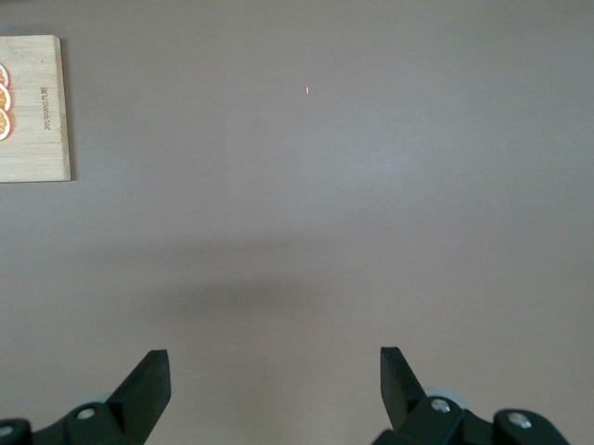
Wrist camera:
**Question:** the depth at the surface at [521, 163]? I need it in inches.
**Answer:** 23.1 in.

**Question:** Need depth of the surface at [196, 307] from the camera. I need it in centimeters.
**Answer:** 63.3 cm.

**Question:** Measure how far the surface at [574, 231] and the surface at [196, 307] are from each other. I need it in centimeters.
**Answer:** 65.6 cm.

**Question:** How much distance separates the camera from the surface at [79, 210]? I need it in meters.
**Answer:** 0.625 m.

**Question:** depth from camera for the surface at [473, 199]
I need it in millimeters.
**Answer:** 597 mm.

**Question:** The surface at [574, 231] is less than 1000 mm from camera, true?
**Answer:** Yes.

